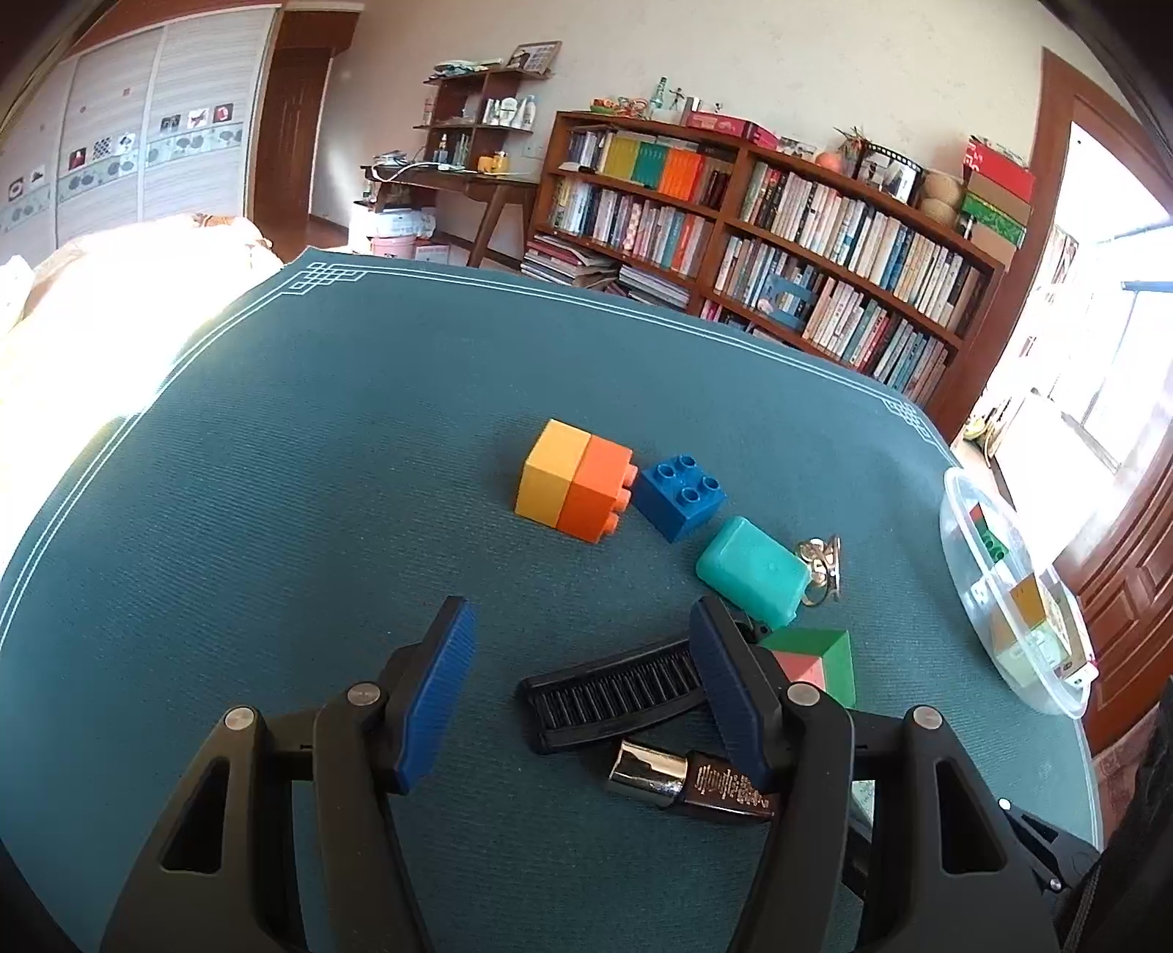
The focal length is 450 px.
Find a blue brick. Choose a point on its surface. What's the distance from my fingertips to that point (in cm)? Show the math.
Where the fingertips would meet: pixel (578, 607), depth ≈ 13.1 cm
Blue brick: pixel (674, 491), depth ≈ 19.9 cm
Forward = object depth - fingertip depth = 19.9 - 13.1 = 6.8 cm
Right of the fingertips ≈ 4.3 cm
Down from the fingertips ≈ -3.4 cm
Total distance = √(forward² + right² + down²) = √(6.8² + 4.3² + (-3.4)²) = 8.7 cm
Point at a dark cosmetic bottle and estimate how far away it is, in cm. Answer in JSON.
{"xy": [702, 786], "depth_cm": 11.0}
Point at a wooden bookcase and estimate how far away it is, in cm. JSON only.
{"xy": [726, 220], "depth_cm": 113.2}
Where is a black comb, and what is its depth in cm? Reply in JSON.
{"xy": [624, 693], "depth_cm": 13.4}
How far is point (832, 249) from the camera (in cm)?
100.6
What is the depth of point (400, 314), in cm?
31.0
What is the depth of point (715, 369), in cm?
35.7
